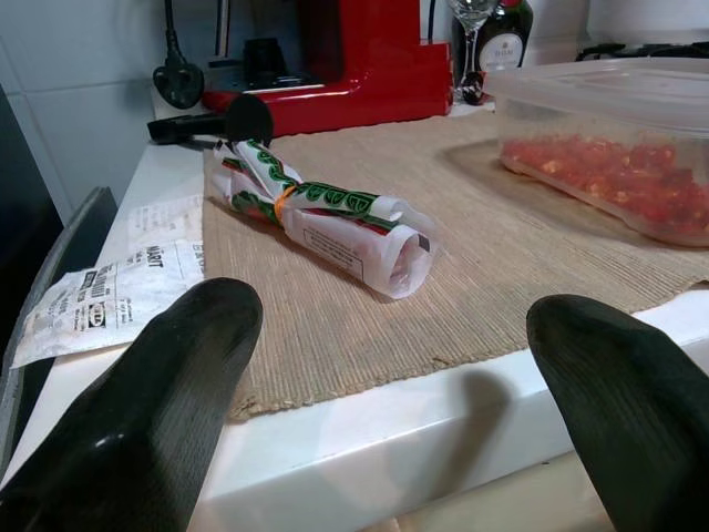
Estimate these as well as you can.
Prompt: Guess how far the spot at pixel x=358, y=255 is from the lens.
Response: 17.3 centimetres

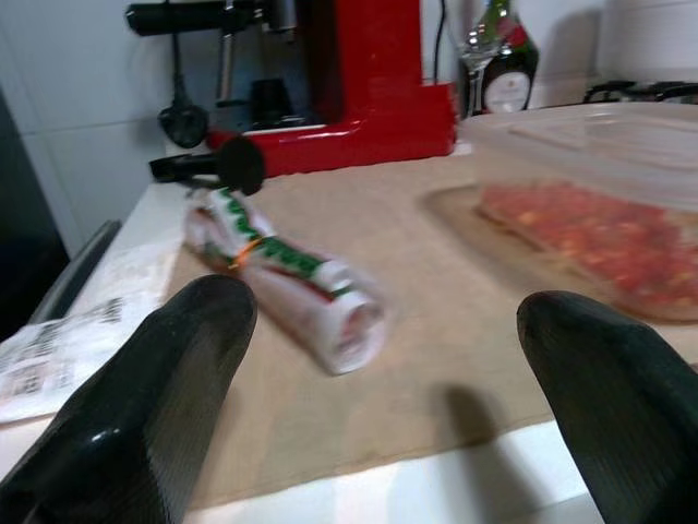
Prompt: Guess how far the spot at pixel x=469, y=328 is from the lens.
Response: 17.7 centimetres

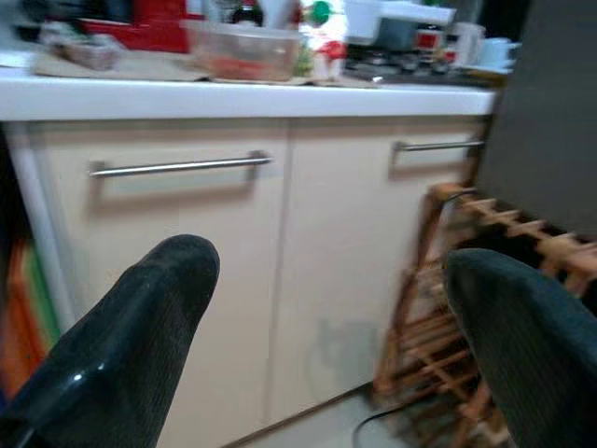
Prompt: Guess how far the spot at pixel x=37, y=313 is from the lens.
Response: 45.2 centimetres

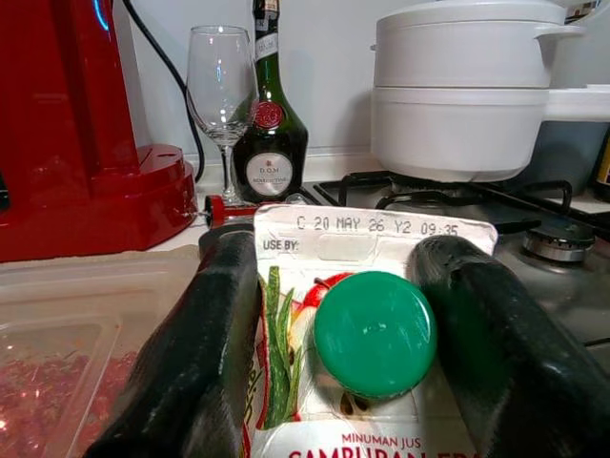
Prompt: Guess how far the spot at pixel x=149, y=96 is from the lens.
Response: 50.1 centimetres

